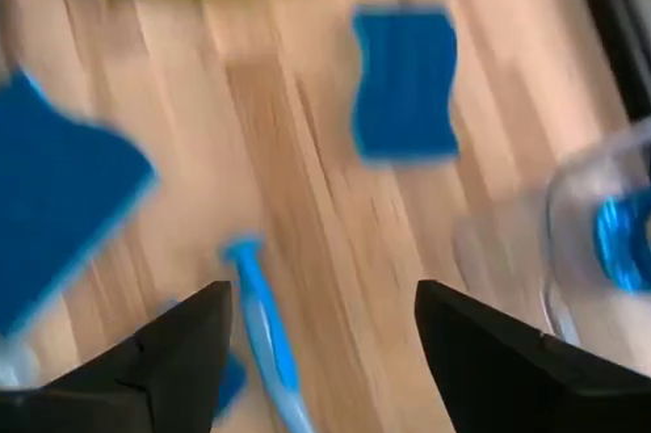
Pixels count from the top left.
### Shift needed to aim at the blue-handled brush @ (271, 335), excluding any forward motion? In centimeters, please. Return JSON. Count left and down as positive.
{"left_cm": 2.3, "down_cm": 9.8}

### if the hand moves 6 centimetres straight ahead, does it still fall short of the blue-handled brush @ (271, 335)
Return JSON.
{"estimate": true}

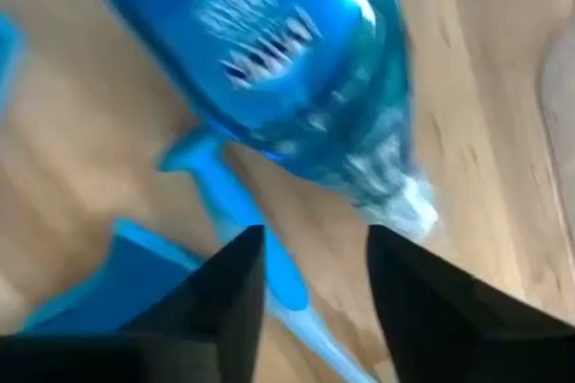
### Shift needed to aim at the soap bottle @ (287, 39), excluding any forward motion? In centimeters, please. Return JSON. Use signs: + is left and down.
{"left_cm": 0.9, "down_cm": -4.9}

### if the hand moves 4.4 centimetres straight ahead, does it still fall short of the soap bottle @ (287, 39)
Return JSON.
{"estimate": false}

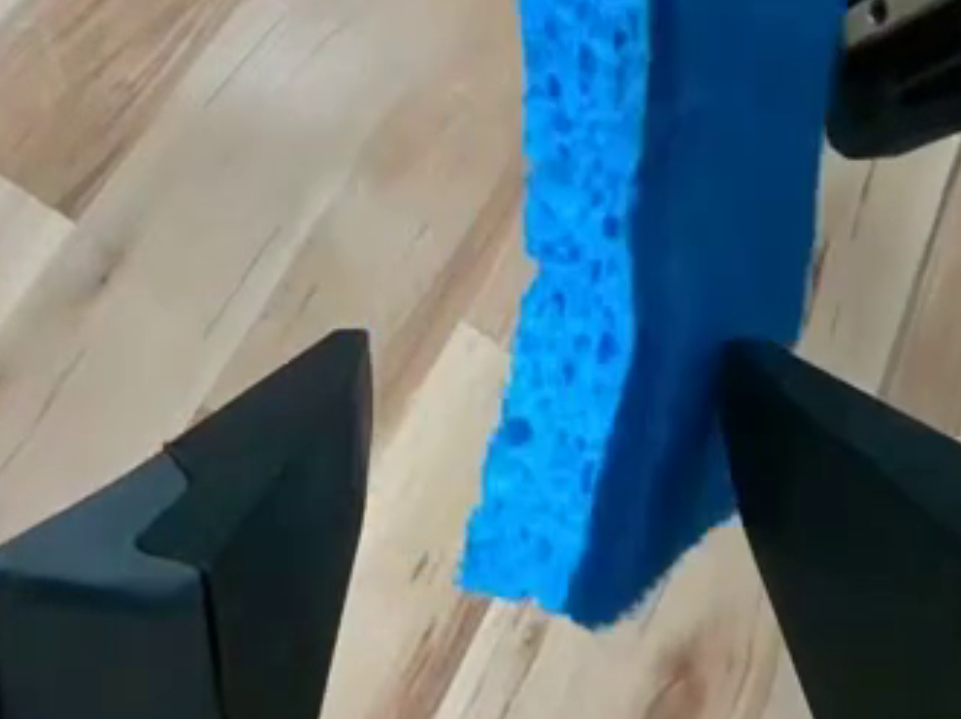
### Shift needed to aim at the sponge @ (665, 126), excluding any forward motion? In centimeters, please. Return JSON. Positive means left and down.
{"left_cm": -0.9, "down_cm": -3.2}

